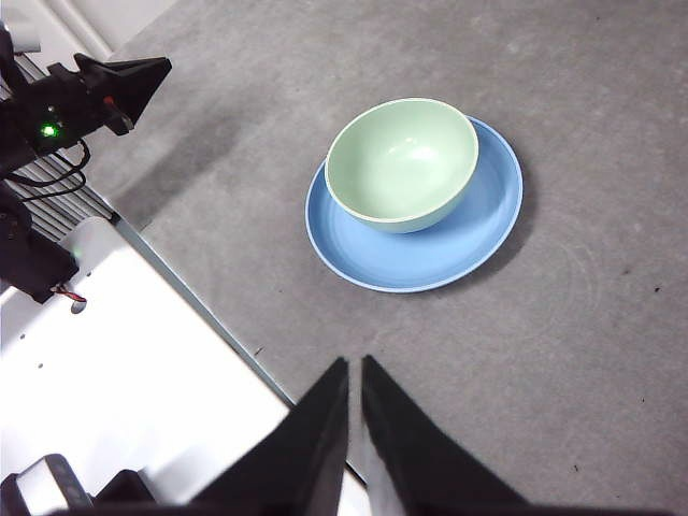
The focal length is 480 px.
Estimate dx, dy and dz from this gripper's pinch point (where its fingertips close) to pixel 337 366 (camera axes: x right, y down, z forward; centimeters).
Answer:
(-0.5, -0.2, 0.0)

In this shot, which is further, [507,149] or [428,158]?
[428,158]

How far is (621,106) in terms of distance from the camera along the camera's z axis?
45.0 cm

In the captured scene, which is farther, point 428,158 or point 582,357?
point 428,158

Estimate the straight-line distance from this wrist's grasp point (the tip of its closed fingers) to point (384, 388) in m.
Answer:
0.022

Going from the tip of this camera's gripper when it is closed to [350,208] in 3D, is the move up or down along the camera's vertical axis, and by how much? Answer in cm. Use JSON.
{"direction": "up", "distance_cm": 7.3}

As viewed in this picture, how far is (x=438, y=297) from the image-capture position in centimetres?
41.3

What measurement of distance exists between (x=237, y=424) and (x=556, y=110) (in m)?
0.412

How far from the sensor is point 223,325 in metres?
0.460

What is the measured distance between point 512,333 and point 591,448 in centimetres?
9.4

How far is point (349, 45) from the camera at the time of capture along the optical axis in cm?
59.6

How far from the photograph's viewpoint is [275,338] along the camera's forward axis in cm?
43.9

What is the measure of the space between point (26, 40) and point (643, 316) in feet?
1.815

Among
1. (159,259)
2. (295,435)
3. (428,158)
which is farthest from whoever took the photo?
(159,259)

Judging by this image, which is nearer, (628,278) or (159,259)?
(628,278)

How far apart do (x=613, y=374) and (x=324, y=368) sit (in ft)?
0.724

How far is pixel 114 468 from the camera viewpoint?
420 millimetres

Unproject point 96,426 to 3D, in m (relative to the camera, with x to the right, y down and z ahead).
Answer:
(-0.234, 0.155, 0.444)

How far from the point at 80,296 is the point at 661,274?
545 millimetres

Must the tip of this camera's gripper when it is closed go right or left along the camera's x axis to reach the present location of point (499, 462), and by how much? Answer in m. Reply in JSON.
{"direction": "right", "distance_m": 0.102}

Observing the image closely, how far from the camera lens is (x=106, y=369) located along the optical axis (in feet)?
1.541

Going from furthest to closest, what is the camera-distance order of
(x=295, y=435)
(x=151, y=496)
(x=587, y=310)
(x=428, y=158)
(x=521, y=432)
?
(x=428, y=158) > (x=151, y=496) > (x=587, y=310) > (x=521, y=432) > (x=295, y=435)

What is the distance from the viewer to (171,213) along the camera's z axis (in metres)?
0.547

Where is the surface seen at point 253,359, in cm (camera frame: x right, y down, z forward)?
(-9.0, 9.3, 43.9)

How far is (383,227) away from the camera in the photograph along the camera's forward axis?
409 millimetres

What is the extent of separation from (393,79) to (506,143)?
0.178 meters

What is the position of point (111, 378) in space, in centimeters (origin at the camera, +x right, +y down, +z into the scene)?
(-22.9, 11.7, 46.3)
